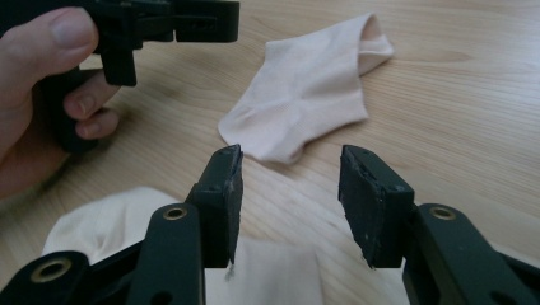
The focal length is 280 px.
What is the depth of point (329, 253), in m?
0.133
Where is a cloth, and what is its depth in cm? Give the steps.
Position in the image: (301, 101)
Edge pixels: (222, 137), (385, 38)
Apparent size = √((385 − 222)² + (137 − 38)²) = 191 px
Actual size ≈ 13.7 cm
Distance = focal length × actual size ÷ apparent size = 280 × 13.7 ÷ 191 = 20.1 cm
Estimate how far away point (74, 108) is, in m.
0.177
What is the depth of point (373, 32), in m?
0.197
